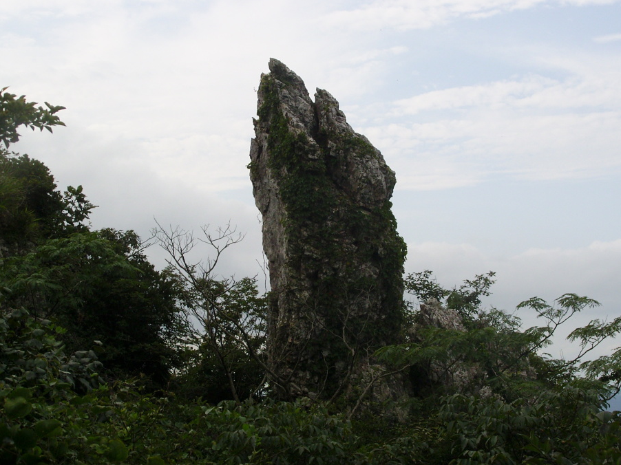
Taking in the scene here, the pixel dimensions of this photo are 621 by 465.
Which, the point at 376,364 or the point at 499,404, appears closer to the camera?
the point at 499,404

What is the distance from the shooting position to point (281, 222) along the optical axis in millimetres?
15165

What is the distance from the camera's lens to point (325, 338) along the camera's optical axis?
561 inches

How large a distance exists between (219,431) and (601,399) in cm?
370

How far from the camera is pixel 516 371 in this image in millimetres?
12244

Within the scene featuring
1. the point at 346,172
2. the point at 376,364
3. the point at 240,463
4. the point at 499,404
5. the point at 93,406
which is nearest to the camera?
the point at 93,406

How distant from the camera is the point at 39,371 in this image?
3.40 m

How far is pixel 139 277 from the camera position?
18.2 metres

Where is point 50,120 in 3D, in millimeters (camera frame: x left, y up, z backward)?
(1612, 695, -3624)

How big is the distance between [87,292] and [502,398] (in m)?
9.74

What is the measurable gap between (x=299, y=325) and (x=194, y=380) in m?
3.17

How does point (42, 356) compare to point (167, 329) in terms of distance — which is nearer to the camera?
point (42, 356)

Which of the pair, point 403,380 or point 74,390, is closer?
point 74,390

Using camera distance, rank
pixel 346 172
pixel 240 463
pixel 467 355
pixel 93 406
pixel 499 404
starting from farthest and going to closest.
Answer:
pixel 346 172
pixel 467 355
pixel 499 404
pixel 240 463
pixel 93 406

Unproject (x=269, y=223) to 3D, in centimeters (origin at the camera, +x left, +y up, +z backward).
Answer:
(113, 24, -1611)

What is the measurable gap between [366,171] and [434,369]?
533 cm

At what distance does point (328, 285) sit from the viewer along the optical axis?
1470 cm

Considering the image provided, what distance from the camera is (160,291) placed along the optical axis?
18336mm

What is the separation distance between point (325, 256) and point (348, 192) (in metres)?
1.97

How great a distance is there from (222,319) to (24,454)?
10.3m

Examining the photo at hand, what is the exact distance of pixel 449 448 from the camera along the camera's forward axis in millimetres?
5645

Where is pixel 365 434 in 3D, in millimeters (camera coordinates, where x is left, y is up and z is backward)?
(-742, -2730, -7919)

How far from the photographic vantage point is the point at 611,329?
35.3 ft
